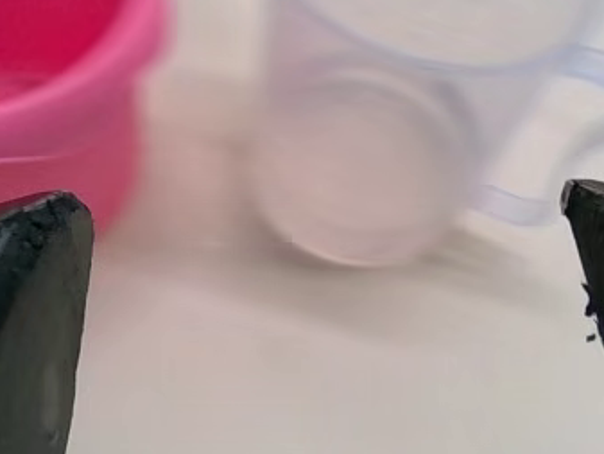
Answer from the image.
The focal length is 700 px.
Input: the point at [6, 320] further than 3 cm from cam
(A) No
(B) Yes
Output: (B)
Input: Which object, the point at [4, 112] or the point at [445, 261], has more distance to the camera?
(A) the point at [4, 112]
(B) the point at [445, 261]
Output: (B)
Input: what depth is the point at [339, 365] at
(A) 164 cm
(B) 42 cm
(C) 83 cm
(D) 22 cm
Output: (D)
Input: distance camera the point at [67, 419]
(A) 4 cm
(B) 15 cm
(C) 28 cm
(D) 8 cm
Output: (D)
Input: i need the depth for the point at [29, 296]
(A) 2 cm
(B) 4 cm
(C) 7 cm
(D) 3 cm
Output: (C)
